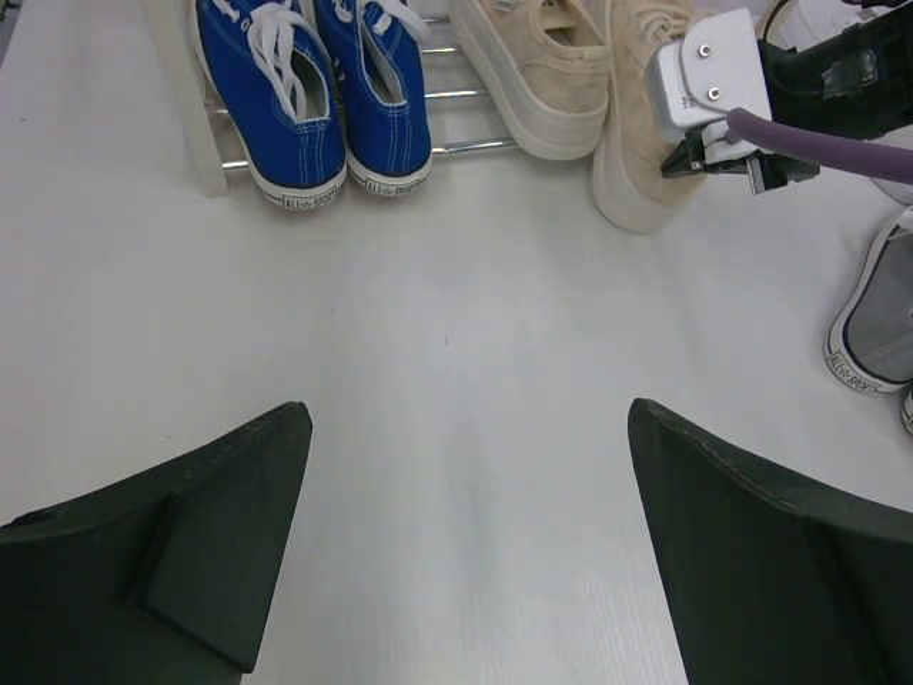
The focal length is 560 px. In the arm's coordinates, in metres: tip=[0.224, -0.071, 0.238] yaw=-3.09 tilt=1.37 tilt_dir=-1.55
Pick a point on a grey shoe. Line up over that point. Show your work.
Grey shoe: at (870, 341)
Where the gripper would land: (413, 545)
Gap right in the image: about 0.349 m
Gap up in the image: about 0.156 m
Image right, in the arm's axes = (cos(yaw), sin(yaw)) = (cos(-3.09), sin(-3.09)) = (-0.999, -0.052)
Image up, in the arm's axes = (-sin(yaw), cos(yaw)) = (0.052, -0.999)
Move = gap right * image right + gap up * image up = 0.349 * (-0.999, -0.052) + 0.156 * (0.052, -0.999) = (-0.341, -0.174) m
Goal = tip + move = (0.224, -0.071) + (-0.341, -0.174) = (-0.117, -0.245) m
Length of the move = sqrt((-0.341)^2 + (-0.174)^2) = 0.383 m
Already lined up (within 0.02 m)? 0.383 >= 0.02, so no
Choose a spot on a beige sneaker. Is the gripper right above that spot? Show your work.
Beige sneaker: at (539, 53)
Where the gripper would land: (413, 545)
Gap right in the image: about 0.071 m
Gap up in the image: about 0.341 m
Image right, in the arm's axes = (cos(yaw), sin(yaw)) = (cos(-3.09), sin(-3.09)) = (-0.999, -0.052)
Image up, in the arm's axes = (-sin(yaw), cos(yaw)) = (0.052, -0.999)
Move = gap right * image right + gap up * image up = 0.071 * (-0.999, -0.052) + 0.341 * (0.052, -0.999) = (-0.053, -0.344) m
Goal = tip + move = (0.224, -0.071) + (-0.053, -0.344) = (0.171, -0.415) m
Length of the move = sqrt((-0.053)^2 + (-0.344)^2) = 0.348 m
Lined up (within 0.02 m)? 0.348 >= 0.02, so no
